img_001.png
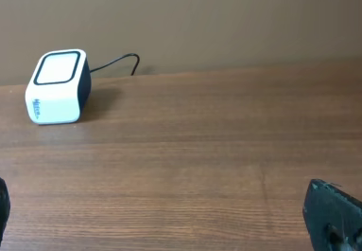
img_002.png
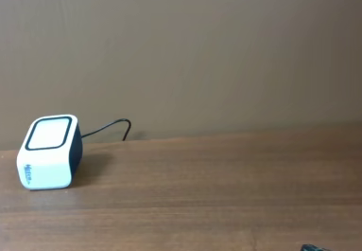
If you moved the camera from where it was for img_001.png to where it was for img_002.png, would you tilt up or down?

Up

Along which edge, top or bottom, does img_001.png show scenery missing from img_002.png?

Bottom

